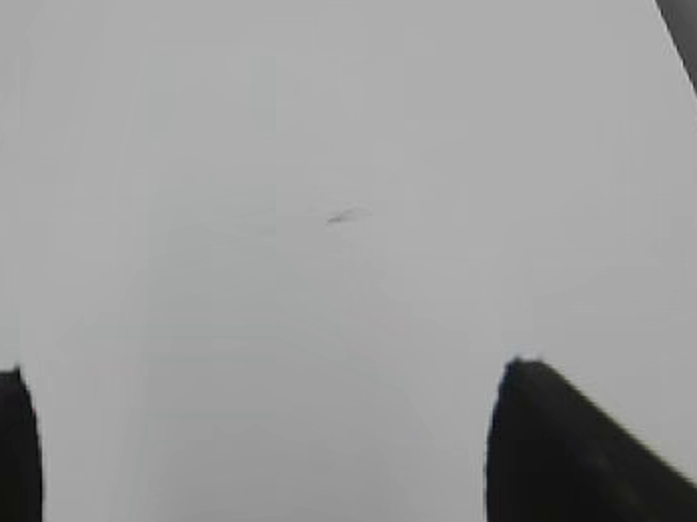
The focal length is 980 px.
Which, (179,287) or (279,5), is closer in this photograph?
(179,287)

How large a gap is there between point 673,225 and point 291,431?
0.548 ft

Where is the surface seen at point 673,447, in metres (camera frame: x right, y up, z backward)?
(0.106, -0.061, -0.333)

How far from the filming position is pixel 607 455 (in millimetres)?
98

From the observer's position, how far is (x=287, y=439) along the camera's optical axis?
323 millimetres

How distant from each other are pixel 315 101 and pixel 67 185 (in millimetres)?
104

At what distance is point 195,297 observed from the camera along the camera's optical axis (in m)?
0.345

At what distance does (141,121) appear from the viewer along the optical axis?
1.257 feet

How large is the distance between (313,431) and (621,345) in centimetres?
11.3

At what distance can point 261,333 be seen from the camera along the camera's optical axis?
0.341 metres

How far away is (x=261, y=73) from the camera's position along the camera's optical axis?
1.311 feet

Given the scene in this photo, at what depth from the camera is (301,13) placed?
419 millimetres

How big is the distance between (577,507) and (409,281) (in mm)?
261

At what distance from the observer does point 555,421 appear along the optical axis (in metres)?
0.104

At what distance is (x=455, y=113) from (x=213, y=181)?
4.05 inches

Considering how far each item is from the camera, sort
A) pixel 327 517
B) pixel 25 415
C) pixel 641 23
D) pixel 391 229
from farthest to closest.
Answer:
pixel 641 23 → pixel 391 229 → pixel 327 517 → pixel 25 415

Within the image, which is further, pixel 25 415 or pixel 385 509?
pixel 385 509

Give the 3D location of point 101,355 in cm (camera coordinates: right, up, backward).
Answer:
(-8.4, -3.2, -33.1)

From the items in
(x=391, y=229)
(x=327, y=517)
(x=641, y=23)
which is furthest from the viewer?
(x=641, y=23)

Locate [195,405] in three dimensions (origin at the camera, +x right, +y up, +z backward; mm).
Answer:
(-51, -48, -326)

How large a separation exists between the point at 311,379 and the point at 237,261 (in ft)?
0.173

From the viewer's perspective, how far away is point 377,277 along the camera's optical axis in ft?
1.171

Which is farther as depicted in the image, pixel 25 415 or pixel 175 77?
pixel 175 77
